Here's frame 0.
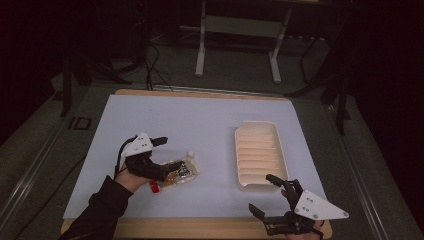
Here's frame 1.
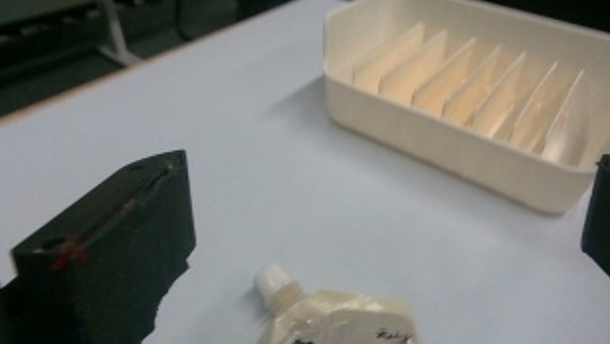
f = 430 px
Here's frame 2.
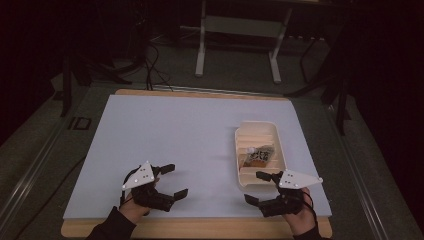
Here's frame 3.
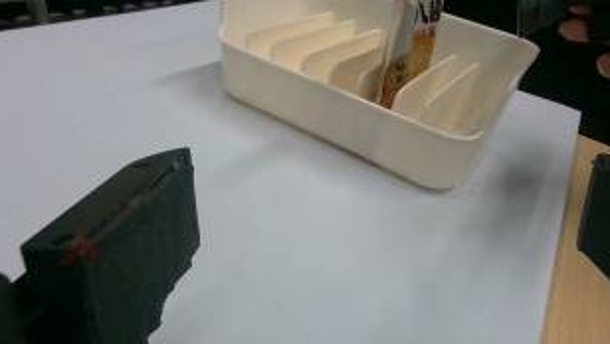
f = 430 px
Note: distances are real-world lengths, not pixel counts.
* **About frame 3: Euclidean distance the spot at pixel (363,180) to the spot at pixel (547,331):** 14.4 cm
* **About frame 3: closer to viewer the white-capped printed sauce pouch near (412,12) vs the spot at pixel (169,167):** the spot at pixel (169,167)
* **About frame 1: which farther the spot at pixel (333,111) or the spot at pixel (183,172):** the spot at pixel (333,111)
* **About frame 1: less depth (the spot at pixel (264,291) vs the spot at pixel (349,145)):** the spot at pixel (264,291)
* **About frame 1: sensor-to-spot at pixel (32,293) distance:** 6.0 cm
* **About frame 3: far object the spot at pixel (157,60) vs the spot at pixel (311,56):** the spot at pixel (157,60)
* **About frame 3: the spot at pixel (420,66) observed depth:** 30.7 cm
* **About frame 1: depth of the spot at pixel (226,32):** 53.5 cm
